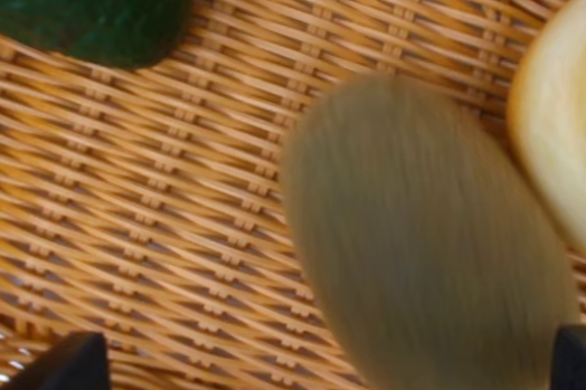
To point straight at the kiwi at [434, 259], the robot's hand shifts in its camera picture up.
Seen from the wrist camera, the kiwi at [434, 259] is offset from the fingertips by 0.020 meters right.
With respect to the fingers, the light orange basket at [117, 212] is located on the left.
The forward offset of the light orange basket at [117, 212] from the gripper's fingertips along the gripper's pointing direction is 0.071 meters.
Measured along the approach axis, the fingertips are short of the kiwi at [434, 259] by 0.017 meters.
